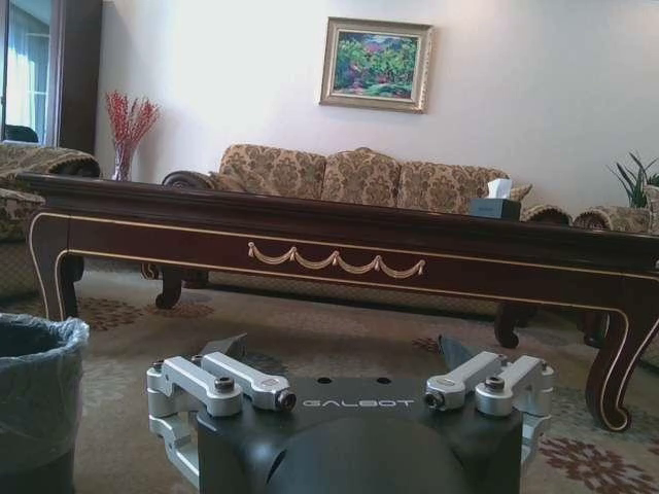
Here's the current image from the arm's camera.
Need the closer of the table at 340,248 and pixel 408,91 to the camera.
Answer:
The table at 340,248.
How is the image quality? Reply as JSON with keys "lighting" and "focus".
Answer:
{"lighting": "dim indoor light", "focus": "slightly soft"}
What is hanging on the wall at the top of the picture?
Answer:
It is a framed, colorful painting.
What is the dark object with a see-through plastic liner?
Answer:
It is a trash bin with a plastic bag in it.
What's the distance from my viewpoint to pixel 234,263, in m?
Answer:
1.05 m.
